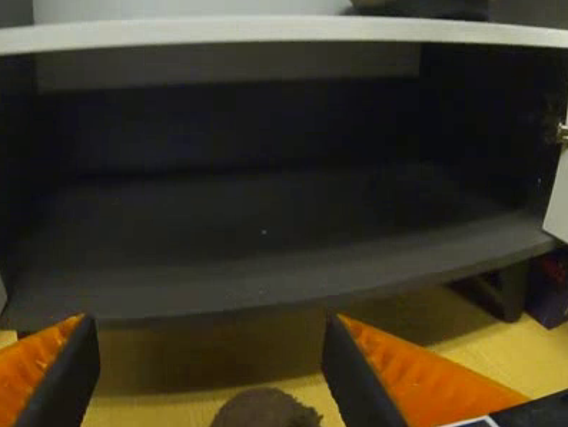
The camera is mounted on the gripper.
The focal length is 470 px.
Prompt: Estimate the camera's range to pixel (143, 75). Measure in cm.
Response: Looks like 48.8 centimeters.

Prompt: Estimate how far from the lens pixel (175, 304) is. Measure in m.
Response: That's 0.345 meters.

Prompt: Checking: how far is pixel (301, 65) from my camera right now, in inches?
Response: It's roughly 20.8 inches from the lens.

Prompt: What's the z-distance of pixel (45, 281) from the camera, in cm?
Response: 34.1 centimeters from the camera.

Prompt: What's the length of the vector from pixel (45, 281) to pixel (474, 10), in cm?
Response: 41.5 centimeters

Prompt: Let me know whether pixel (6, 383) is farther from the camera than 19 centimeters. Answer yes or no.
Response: no

